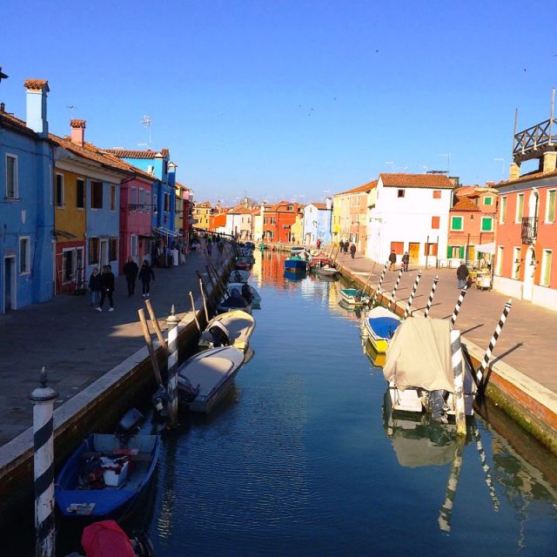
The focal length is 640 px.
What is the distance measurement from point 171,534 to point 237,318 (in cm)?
1344

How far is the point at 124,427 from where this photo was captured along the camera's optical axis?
37.0ft

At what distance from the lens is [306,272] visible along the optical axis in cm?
5441

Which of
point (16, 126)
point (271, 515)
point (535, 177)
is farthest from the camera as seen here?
point (535, 177)

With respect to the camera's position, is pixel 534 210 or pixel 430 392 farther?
pixel 534 210

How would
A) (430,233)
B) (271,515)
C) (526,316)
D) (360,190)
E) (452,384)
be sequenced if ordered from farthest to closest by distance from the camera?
(360,190) > (430,233) > (526,316) > (452,384) > (271,515)

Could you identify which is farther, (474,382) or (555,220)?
(555,220)

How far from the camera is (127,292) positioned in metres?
25.3

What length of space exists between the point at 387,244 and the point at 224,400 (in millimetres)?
37742

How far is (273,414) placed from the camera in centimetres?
1369

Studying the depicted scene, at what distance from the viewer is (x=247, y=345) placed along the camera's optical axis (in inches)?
792

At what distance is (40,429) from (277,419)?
720 centimetres

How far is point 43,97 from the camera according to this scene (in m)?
20.9

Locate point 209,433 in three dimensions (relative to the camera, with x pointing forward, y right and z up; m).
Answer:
(12.26, -1.33, -2.99)

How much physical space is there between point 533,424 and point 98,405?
7.83 meters

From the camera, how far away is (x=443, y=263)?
4972 centimetres

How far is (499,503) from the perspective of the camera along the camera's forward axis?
9.77 m

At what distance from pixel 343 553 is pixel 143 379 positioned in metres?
6.85

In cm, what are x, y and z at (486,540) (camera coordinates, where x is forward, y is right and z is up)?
(856, 280, -352)

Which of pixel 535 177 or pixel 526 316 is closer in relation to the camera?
pixel 526 316

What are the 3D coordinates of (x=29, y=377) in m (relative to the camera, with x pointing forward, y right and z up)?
(11.66, -4.56, -1.81)

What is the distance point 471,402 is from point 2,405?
29.5 ft

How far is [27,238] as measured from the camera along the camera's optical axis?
19.9 metres
